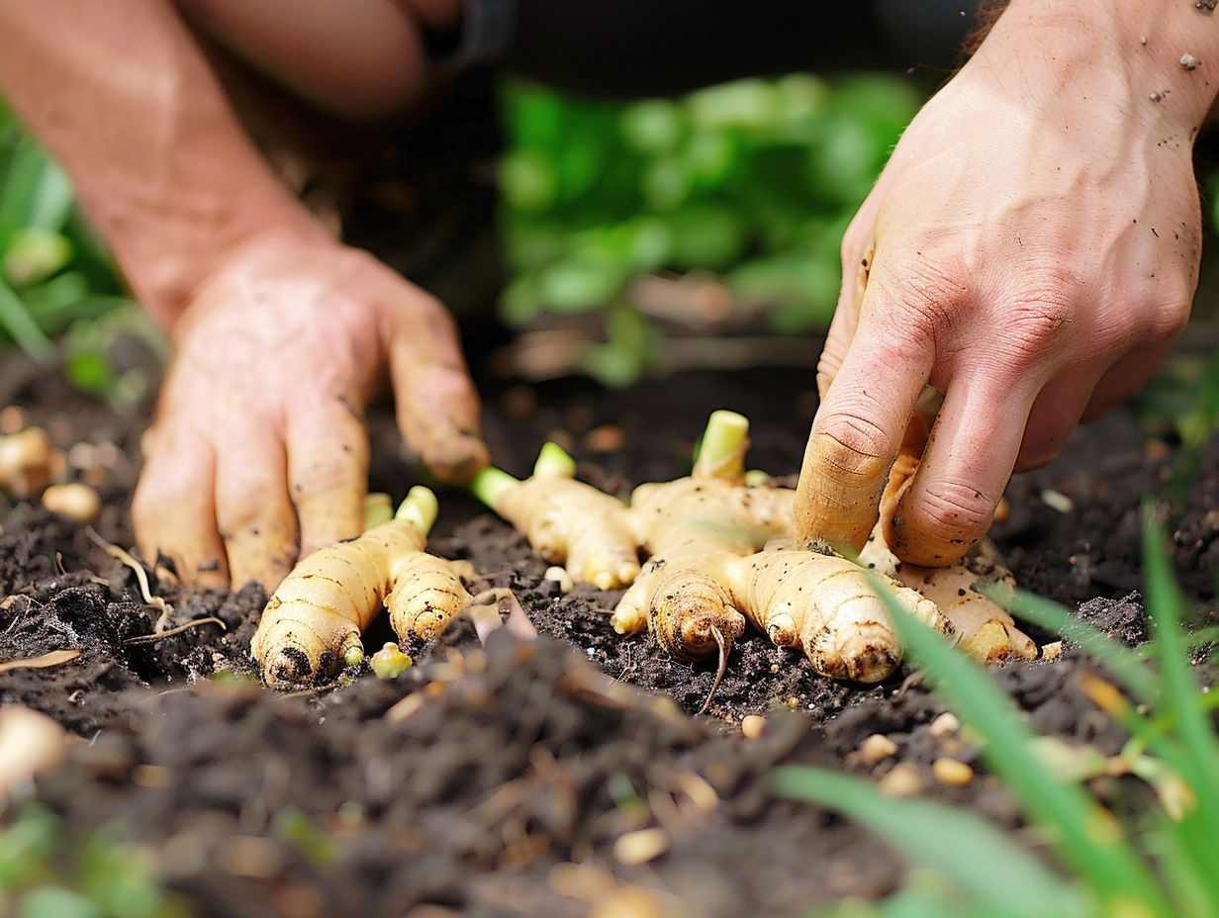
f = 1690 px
Q: How far should the jaws open to grab the tan ginger root at (733, 563)? Measure in centimetres. Return JSON.
A: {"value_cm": 9.9}
Q: The tan ginger root at (733, 563) — real length? Measure in centimetres. Return JSON.
A: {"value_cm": 23.8}
Q: What distance is there between the green plant leaf at (1025, 771) and the tan ginger root at (733, 563)? Measure in centimetres. Return JSON.
A: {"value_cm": 23.7}
Q: Estimate the distance from the camera to the tan ginger root at (733, 563). Measure in centimetres. Return JSON.
A: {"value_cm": 70.3}
